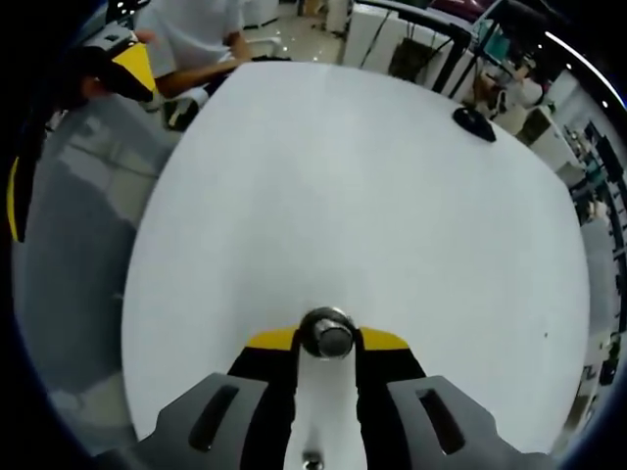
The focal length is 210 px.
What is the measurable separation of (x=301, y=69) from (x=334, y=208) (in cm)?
30.2

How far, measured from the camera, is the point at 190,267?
0.517 feet

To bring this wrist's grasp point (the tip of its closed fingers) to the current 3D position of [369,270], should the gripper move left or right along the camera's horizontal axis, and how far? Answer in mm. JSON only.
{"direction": "right", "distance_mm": 37}

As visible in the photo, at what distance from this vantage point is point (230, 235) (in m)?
0.171

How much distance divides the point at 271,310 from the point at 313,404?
0.088m

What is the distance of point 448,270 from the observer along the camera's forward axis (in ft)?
0.588

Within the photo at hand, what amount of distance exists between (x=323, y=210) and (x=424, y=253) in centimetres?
10.5

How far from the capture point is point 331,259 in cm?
17.3

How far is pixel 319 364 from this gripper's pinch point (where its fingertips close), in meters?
0.042

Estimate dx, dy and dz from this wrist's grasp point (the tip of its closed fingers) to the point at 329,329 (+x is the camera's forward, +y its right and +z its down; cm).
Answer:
(-3.0, 0.0, -1.7)

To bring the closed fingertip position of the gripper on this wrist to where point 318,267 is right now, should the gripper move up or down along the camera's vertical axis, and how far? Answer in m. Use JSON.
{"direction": "up", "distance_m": 0.038}

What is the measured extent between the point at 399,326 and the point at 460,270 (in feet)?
0.303

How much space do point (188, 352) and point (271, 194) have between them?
16.6cm

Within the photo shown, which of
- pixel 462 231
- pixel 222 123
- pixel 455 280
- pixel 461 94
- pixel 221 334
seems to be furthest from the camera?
pixel 461 94

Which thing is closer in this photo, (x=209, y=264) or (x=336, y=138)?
(x=209, y=264)

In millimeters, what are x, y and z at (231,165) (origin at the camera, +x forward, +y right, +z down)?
(197, -96, -77)

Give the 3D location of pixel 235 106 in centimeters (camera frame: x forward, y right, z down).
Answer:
(23.4, -12.4, -18.9)

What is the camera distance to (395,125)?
24.5cm

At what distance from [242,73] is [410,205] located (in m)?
0.367

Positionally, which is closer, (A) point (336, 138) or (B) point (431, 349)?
(B) point (431, 349)

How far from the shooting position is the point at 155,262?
0.505 feet

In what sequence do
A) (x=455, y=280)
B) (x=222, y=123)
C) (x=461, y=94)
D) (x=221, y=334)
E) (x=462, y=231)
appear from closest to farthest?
(x=221, y=334) < (x=455, y=280) < (x=462, y=231) < (x=222, y=123) < (x=461, y=94)

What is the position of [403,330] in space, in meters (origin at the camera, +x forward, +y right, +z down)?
(0.157, 0.070, 0.079)

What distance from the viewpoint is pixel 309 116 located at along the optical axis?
0.765ft

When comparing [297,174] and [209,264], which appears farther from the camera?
[297,174]

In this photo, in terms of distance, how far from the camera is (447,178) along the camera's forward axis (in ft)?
0.727

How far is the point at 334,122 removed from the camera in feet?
0.762
